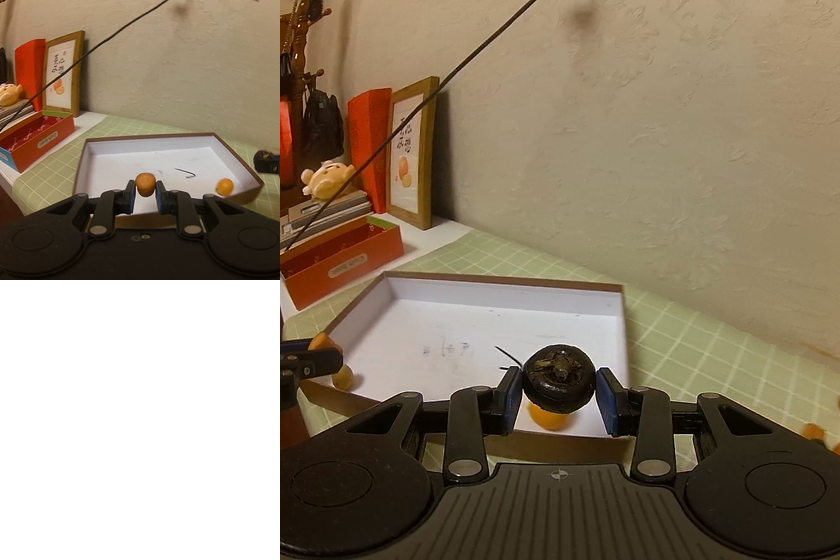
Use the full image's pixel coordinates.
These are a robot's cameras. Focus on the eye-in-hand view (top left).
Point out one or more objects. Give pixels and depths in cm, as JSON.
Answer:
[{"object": "small orange fruit", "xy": [145, 184], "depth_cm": 13.9}, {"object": "white box", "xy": [225, 161], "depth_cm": 34.4}]

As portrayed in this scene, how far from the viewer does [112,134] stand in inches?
18.57

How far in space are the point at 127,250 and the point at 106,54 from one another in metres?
0.60

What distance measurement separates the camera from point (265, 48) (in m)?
0.30

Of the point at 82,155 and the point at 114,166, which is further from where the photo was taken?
the point at 114,166

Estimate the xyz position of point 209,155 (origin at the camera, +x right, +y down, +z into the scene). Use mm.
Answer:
(176, 39, 380)

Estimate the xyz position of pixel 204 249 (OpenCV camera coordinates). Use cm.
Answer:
(2.4, 4.1, 4.6)

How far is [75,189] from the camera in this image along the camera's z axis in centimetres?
22.5

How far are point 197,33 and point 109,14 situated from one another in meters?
0.32

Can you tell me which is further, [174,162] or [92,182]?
[174,162]

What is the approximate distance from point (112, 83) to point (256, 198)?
0.57 metres

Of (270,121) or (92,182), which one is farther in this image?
(270,121)

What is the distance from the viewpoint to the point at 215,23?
1.111ft

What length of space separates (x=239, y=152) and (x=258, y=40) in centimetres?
34.9

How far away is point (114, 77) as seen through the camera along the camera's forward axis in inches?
21.69

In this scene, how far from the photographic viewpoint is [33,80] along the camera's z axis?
1.983 feet

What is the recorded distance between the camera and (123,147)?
37.4cm

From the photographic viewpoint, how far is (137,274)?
0.04 meters
